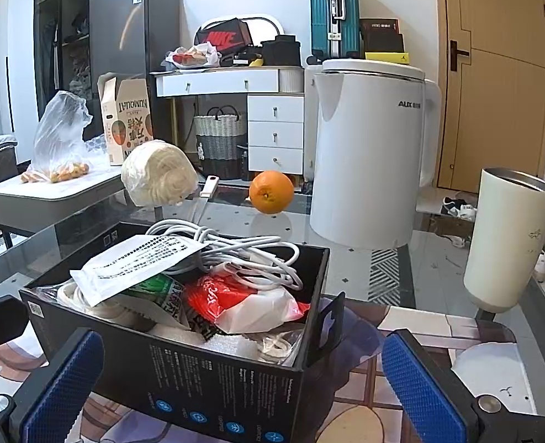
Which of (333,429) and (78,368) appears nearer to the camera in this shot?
(78,368)

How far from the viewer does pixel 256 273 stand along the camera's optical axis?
19.6 cm

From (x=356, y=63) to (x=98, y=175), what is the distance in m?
1.02

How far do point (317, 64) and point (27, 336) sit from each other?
1.93 m

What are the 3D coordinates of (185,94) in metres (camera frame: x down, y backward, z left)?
(-0.828, -2.032, 0.549)

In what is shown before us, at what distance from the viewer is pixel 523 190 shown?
0.23 meters

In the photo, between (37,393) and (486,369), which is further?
(486,369)

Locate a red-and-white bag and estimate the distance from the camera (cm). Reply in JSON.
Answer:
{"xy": [244, 303], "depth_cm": 17.2}

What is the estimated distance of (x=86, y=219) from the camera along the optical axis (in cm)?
47.7

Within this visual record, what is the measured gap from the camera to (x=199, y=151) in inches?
92.29

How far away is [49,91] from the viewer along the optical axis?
7.647 ft

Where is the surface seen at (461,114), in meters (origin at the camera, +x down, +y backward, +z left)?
(-0.757, -2.023, -1.333)

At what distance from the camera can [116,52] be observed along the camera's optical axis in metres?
2.00

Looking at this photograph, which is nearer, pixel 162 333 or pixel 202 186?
pixel 162 333

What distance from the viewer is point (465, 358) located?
224mm

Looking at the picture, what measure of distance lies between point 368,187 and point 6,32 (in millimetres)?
3708

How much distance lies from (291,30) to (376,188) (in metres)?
2.14

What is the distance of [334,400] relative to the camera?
196mm
